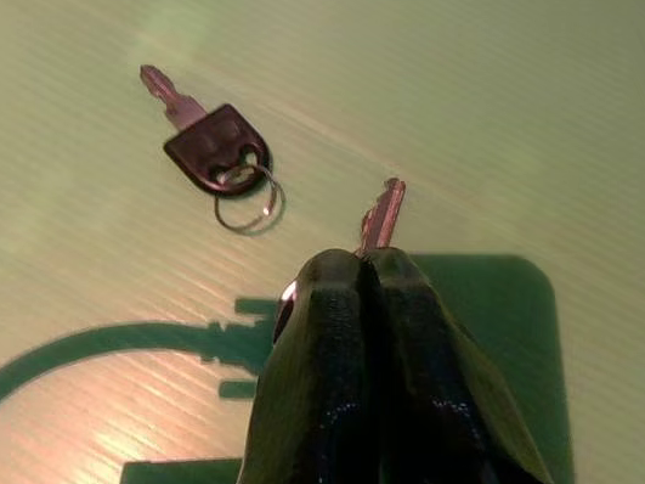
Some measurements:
Input: Depth to the silvery key seen at (380, 212), please. Measure in mm. Reply in plain English.
Output: The camera depth at the silvery key seen at (380, 212) is 118 millimeters.
Input: From where this photo was taken, how far away is point (196, 364), in mm? Reply in plain English.
Output: Point (196, 364) lies at roughly 105 millimeters from the camera.
Input: Estimate how far from the lens point (146, 191) is. Measure in mm. Reply in plain English.
Output: The camera depth at point (146, 191) is 115 millimeters.
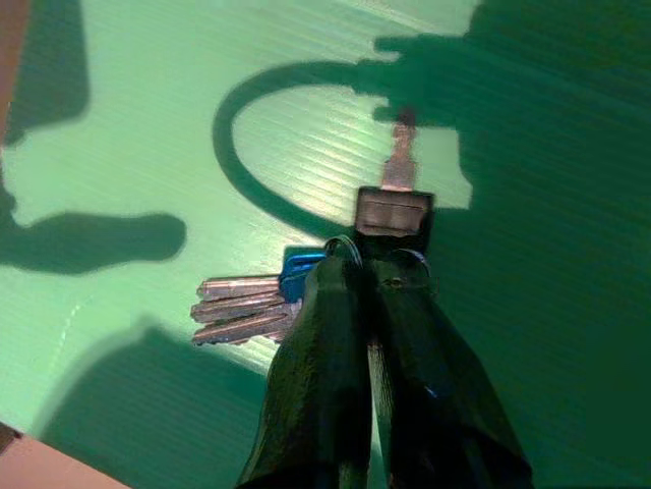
Input: Depth to point (305, 161), please. Measure in mm. Reply in plain English.
Output: The camera depth at point (305, 161) is 121 millimeters.
Input: From where this photo was taken, how far away is point (439, 34), in mm? Reply in plain English.
Output: Point (439, 34) lies at roughly 109 millimeters from the camera.
Input: Estimate how far from the lens the keys seen at (239, 305) is. Measure in mm. Reply in plain English.
Output: The camera depth at the keys seen at (239, 305) is 132 millimeters.
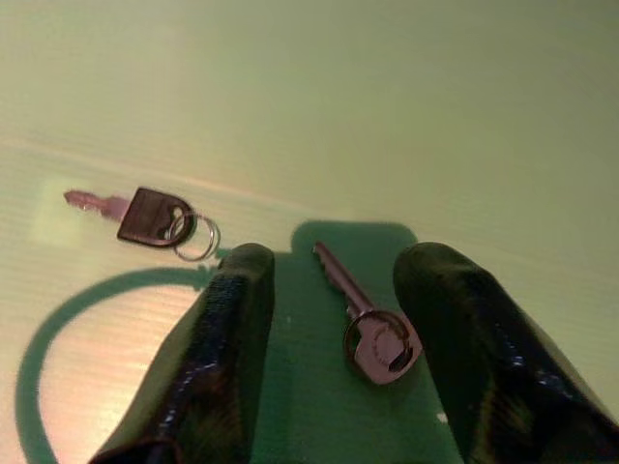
Input: Depth to the silver key seen at (372, 333), please. Measure in mm. Reply in plain English.
Output: The camera depth at the silver key seen at (372, 333) is 124 millimeters.
Input: From where this photo was taken, how far away is point (196, 254), in mm? Reply in plain English.
Output: Point (196, 254) lies at roughly 135 millimeters from the camera.
Input: Estimate how far from the lens point (380, 221) is. Measure in mm. Reply in plain English.
Output: The camera depth at point (380, 221) is 151 millimeters.
